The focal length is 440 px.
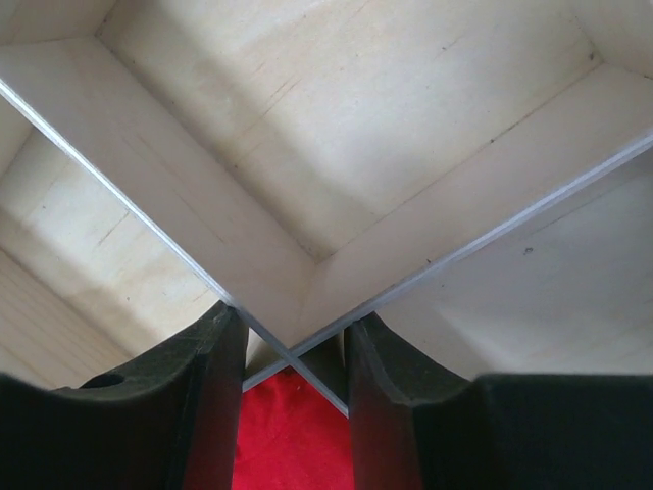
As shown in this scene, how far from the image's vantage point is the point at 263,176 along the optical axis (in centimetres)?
14.8

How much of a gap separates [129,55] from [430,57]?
0.091 metres

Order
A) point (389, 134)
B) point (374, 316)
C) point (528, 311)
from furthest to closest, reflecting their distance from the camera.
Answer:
point (528, 311) > point (389, 134) > point (374, 316)

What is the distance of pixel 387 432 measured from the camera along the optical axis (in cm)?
6.0

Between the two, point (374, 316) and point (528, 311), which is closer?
point (374, 316)

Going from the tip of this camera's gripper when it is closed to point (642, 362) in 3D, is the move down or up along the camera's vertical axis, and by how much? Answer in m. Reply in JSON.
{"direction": "down", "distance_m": 0.025}

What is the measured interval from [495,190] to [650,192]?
0.188ft

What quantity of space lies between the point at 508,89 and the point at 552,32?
0.66 inches

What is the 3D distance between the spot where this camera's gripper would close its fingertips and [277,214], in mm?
30

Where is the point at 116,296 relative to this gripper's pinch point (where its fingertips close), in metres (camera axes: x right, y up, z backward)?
(-0.079, -0.004, -0.035)

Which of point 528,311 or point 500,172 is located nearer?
point 500,172

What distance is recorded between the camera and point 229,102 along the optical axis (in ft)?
0.452

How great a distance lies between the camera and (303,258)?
153mm

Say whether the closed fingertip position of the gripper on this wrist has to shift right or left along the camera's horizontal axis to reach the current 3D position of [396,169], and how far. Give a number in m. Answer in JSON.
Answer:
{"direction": "right", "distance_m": 0.032}

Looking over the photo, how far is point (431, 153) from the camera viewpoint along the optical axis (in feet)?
0.446

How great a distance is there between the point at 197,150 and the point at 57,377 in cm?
11.1

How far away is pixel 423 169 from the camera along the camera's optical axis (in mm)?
138

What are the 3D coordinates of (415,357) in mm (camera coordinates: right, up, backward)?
(17, -22, -87)

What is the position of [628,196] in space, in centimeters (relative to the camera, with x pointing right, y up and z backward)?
(9.1, 1.5, -13.5)

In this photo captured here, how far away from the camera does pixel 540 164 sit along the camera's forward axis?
0.353 feet

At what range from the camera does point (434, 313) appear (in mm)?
162

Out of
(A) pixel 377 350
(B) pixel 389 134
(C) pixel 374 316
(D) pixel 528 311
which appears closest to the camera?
(A) pixel 377 350

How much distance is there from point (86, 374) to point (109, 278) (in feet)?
0.137

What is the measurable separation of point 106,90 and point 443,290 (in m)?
0.125

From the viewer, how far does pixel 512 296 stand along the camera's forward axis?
0.155m

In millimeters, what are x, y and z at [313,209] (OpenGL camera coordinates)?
(-4, 12, -150)
